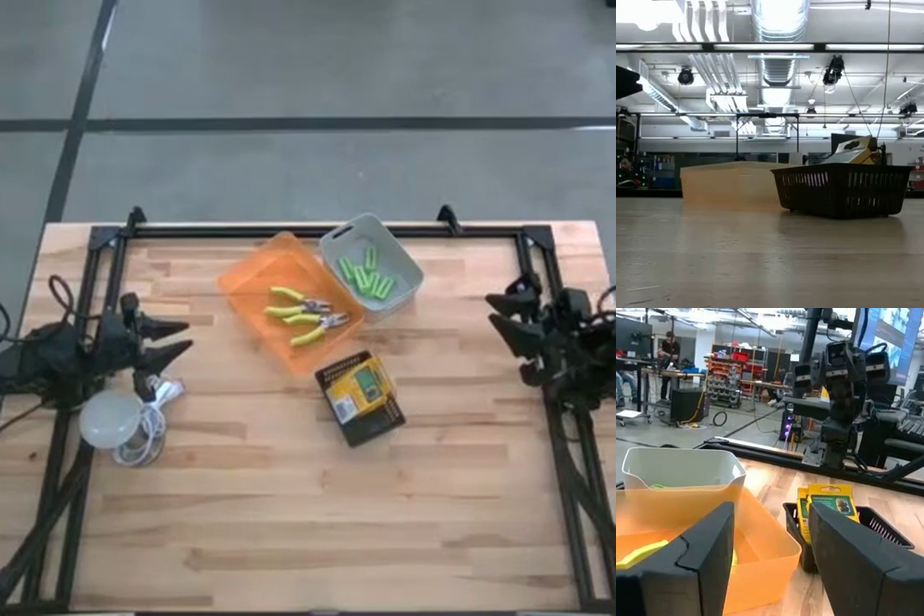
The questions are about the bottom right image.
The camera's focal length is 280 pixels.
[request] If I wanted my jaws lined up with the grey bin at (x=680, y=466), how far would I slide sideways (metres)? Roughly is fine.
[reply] It comes to 0.13 metres to the left.
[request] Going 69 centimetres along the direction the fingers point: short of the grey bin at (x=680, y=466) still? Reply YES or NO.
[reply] NO.
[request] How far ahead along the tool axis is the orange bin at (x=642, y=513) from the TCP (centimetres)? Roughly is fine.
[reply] Roughly 25 centimetres ahead of the tips.
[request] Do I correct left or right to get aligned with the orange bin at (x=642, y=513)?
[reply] I'd say left.
